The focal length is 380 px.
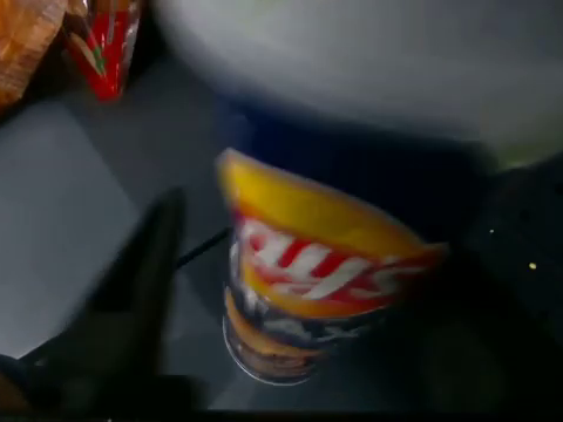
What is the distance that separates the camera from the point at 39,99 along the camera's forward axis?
30.4 cm

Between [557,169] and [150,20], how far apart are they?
0.976 ft

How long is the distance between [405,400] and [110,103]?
0.298 metres

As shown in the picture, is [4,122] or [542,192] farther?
[4,122]

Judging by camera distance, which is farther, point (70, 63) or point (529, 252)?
point (70, 63)

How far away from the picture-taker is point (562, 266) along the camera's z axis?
212 mm

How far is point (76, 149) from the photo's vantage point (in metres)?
0.281

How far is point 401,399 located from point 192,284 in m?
0.134

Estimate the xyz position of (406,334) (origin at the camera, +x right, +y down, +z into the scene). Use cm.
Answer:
(7.2, 7.3, 23.1)

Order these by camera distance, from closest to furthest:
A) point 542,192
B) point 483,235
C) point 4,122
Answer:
point 542,192, point 483,235, point 4,122

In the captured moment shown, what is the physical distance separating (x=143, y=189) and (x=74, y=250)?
0.061 metres

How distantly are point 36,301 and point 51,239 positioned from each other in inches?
1.65

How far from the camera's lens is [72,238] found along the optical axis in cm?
24.3

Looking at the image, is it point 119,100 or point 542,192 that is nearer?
point 542,192

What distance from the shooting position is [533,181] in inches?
7.96

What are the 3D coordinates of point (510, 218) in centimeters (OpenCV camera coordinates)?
(12.5, 0.4, 22.1)

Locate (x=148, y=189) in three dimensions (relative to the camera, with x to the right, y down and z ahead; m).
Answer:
(-0.095, -0.015, 0.268)

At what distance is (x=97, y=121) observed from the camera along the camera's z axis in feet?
0.976

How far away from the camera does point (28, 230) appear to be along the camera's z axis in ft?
0.796

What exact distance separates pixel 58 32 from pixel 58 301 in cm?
18.4

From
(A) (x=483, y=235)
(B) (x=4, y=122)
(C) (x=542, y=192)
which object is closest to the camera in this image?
(C) (x=542, y=192)

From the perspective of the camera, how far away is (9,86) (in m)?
0.272

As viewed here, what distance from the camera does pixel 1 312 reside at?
21.4 centimetres
